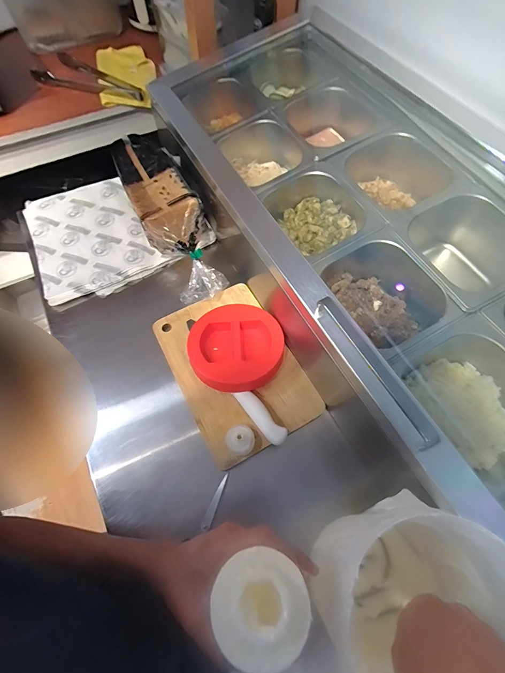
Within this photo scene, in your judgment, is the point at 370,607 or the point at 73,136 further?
the point at 73,136

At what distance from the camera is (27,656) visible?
21.9cm

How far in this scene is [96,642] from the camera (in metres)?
0.27

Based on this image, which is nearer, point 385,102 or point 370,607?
point 370,607

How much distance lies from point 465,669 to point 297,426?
1.072ft

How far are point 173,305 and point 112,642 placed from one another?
1.635 feet

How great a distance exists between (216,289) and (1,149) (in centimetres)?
69.4

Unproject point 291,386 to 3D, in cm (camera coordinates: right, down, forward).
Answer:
(6.6, 8.5, 54.0)

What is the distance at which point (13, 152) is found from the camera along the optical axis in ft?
2.66

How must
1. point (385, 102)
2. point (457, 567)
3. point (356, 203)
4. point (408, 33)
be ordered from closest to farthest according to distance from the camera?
point (457, 567)
point (356, 203)
point (385, 102)
point (408, 33)

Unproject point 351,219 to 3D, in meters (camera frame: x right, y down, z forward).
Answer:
(0.166, -0.196, 0.535)

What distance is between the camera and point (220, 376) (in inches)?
19.83

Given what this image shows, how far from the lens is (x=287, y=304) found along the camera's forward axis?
585 mm

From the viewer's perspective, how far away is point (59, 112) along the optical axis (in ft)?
2.91

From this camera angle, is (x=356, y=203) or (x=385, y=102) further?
(x=385, y=102)

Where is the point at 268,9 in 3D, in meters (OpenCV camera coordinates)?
(0.035, -0.730, 0.714)

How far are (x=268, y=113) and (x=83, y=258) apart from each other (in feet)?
1.57

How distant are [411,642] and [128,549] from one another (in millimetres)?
263

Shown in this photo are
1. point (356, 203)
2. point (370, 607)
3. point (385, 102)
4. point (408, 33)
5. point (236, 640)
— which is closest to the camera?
point (236, 640)

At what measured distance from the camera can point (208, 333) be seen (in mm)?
556

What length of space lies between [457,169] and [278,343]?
1.309 ft

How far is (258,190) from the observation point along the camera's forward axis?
1.815 feet

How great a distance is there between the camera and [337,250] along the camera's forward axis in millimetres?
480
